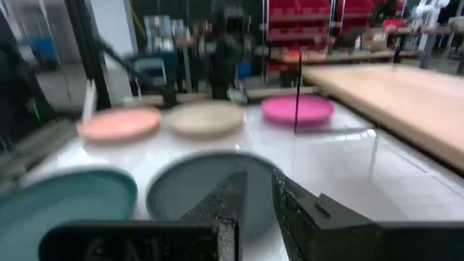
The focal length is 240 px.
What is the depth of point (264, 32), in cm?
360.4
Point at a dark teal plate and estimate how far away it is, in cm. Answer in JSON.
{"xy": [90, 194], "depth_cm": 33.6}
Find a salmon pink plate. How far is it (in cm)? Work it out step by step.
Location: (117, 125)
Edge pixels: (77, 127), (159, 123)
Span in the image = √((159 - 77)² + (127 - 123)²) = 82 px
Actual span ≈ 18.4 cm
Distance from the camera = focal length · actual span / span in the image = 240 · 18.4 / 82 = 53.9 cm
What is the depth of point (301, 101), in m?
0.672
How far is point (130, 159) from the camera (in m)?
0.442
